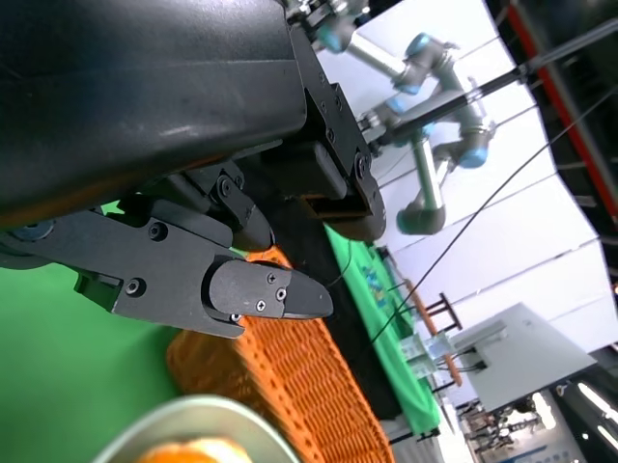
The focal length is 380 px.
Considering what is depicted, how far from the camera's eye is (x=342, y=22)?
1306 mm

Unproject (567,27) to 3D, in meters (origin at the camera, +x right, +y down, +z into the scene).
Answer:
(1.825, -1.485, 2.714)

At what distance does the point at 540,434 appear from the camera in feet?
14.077

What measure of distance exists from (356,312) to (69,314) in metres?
0.727

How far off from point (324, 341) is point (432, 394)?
694 millimetres

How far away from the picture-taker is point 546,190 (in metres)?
1.739

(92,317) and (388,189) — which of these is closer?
(92,317)

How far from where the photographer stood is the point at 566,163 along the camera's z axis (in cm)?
321.4

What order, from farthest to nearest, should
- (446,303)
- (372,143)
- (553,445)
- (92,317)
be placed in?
(553,445)
(446,303)
(372,143)
(92,317)

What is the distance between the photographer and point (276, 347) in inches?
17.21

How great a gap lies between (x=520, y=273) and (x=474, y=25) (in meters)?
1.149

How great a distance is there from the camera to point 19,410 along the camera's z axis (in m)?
0.193

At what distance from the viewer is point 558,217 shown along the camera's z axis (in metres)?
1.738

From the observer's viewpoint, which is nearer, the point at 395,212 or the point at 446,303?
the point at 446,303

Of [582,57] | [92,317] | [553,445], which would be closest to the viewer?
[92,317]

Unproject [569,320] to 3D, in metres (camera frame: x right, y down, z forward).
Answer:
(1.263, 0.440, 1.867)

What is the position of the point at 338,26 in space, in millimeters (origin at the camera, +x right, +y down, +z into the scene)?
(81, -715, 1310)

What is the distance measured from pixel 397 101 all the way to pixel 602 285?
1.363 metres

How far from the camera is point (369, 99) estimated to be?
6.003 ft

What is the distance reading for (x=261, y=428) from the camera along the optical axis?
205 mm

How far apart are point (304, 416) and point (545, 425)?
5076 mm

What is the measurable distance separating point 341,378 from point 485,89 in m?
0.663

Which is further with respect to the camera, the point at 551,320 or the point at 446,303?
the point at 551,320
